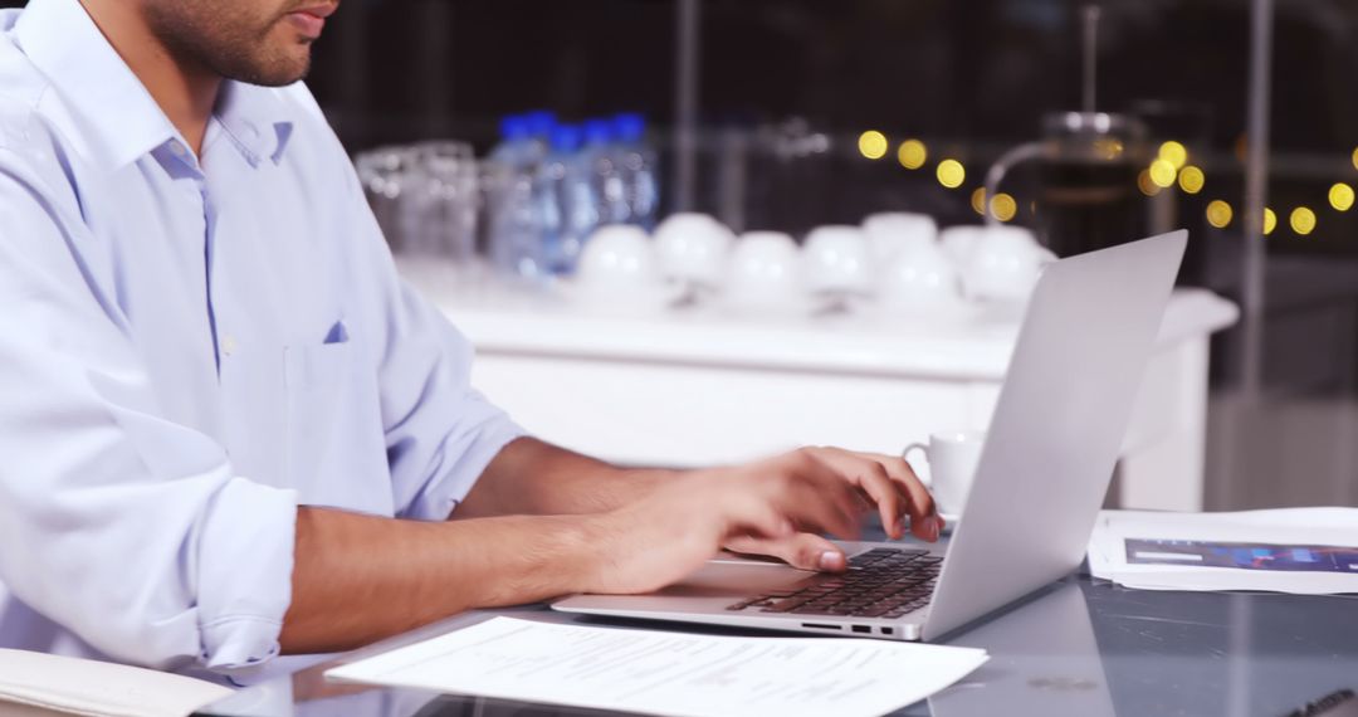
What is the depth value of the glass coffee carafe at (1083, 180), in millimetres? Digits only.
3359
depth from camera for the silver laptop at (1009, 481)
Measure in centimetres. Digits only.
167.2
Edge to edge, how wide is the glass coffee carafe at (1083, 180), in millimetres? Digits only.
168
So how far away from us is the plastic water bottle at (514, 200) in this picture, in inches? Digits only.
132.2
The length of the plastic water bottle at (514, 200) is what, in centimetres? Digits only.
18.6
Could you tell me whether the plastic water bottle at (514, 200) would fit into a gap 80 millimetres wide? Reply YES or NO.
YES.
